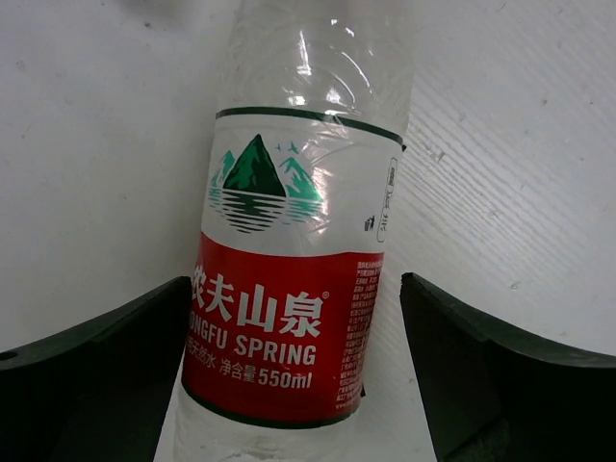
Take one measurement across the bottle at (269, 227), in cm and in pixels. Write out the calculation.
Actual size ≈ 5.7 cm
Endpoints: (203, 218), (383, 243)
Size in pixels = √((383 − 203)² + (243 − 218)²) = 182 px
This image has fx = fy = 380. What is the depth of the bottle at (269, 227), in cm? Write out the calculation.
Depth = focal length × actual size ÷ size in pixels = 380 × 5.7 ÷ 182 = 11.9 cm
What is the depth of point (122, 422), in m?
0.09
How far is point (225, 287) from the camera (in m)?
0.11
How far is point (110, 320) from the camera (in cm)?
9.8
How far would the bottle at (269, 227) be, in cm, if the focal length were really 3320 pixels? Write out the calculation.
Depth = focal length × actual size ÷ size in pixels = 3320 × 5.7 ÷ 182 = 104.0 cm
